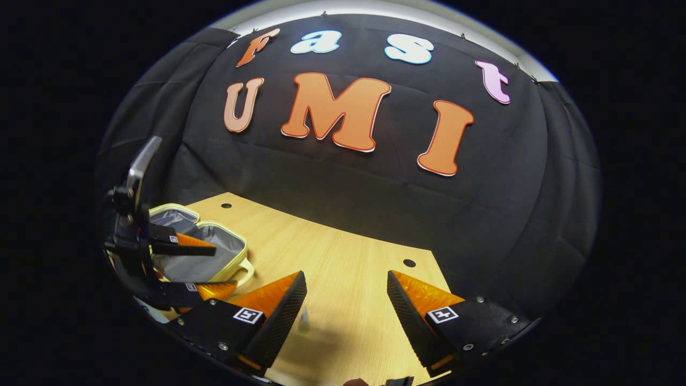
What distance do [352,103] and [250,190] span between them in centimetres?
62.3

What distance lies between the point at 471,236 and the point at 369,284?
511 millimetres

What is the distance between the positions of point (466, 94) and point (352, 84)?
421 millimetres

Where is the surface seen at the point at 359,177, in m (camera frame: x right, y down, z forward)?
(0.051, -0.082, 0.603)

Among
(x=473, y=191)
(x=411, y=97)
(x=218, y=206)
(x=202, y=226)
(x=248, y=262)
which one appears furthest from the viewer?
(x=218, y=206)

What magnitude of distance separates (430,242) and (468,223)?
7.50 inches

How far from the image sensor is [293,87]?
1.669ft

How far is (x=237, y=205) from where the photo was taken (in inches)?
27.33

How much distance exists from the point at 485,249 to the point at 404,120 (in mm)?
746

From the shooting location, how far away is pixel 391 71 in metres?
0.423

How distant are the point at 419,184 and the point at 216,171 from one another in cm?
98.6

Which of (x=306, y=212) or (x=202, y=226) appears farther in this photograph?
(x=306, y=212)

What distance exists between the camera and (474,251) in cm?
60.0

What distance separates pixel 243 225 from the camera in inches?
22.35

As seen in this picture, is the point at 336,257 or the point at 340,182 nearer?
the point at 336,257

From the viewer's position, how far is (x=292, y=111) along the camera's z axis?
549mm

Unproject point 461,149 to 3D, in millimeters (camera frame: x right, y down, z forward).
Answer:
(408, -194, 478)

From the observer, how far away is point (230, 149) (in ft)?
2.199

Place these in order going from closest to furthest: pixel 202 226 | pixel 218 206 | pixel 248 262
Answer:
pixel 248 262 → pixel 202 226 → pixel 218 206

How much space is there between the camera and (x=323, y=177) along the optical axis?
0.630m

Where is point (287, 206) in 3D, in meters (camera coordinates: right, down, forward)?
(-0.250, 0.042, 0.718)

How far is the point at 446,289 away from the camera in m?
0.424

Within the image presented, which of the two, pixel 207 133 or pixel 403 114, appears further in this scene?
pixel 207 133
